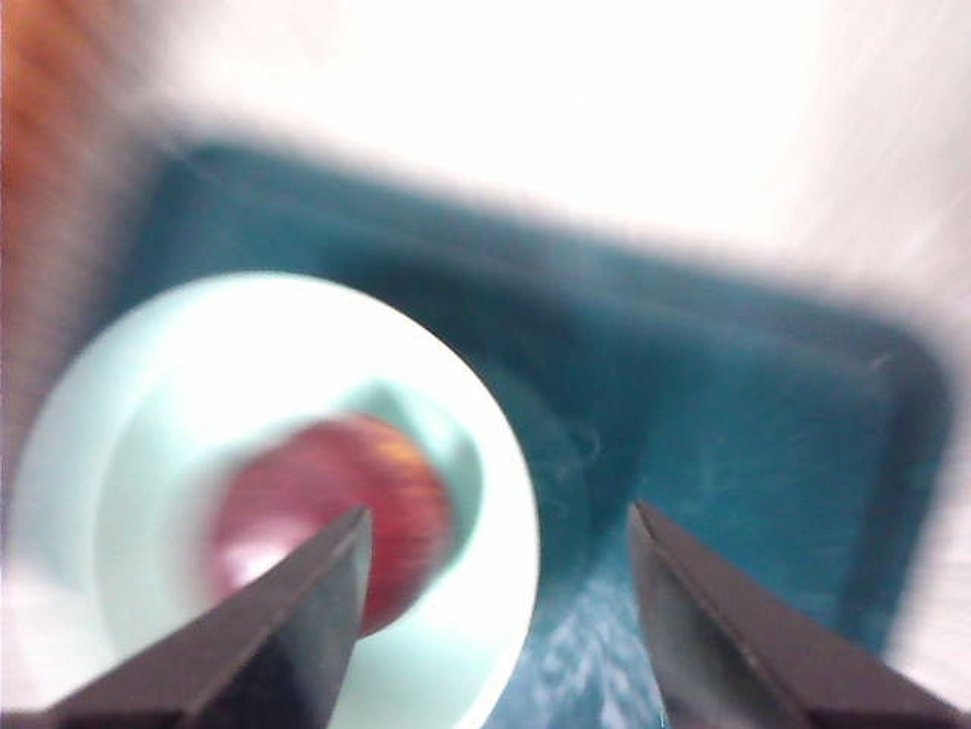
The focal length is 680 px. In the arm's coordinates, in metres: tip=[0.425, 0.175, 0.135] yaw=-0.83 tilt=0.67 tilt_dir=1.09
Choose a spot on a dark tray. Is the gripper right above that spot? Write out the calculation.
Dark tray: pixel (777, 418)
Where the gripper would land: (578, 534)
Offset right in the image ~ 0.061 m
Offset up in the image ~ 0.035 m
Image right, in the arm's axes = (cos(yaw), sin(yaw)) = (cos(-0.83), sin(-0.83)) = (0.675, -0.738)
Image up, in the arm's axes = (-sin(yaw), cos(yaw)) = (0.738, 0.675)
Move = offset right * image right + offset up * image up = 0.061 * (0.675, -0.738) + 0.035 * (0.738, 0.675) = (0.067, -0.021) m
New position = tip + move = (0.425, 0.175) + (0.067, -0.021) = (0.492, 0.154) m
Distance to move = sqrt(0.067**2 + (-0.021)**2) = 0.070 m
Lined up (within 0.02 m)? 0.070 >= 0.02, so no
